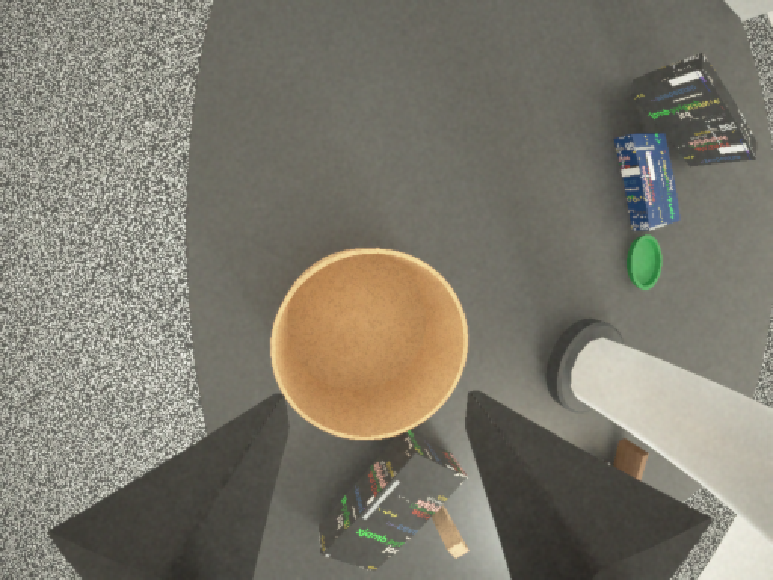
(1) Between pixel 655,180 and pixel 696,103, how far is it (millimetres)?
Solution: 99 mm.
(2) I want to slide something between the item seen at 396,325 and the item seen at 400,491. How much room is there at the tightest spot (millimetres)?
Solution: 40 mm.
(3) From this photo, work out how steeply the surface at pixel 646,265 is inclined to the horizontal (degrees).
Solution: 2 degrees.
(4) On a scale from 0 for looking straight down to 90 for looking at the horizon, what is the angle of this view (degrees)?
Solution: 14 degrees.
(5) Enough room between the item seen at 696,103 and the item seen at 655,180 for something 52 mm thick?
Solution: No.
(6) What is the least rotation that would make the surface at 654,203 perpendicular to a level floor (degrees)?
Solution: 89 degrees.
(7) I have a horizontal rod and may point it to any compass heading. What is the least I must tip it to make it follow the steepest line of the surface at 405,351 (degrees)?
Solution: 0 degrees.
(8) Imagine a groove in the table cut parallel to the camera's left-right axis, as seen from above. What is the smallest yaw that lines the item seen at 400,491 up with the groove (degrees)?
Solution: 53 degrees.
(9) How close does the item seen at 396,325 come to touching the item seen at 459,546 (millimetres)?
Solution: 135 mm.
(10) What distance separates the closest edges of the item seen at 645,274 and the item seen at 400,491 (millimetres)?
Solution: 243 mm.
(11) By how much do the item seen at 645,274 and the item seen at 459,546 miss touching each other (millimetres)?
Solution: 286 mm.
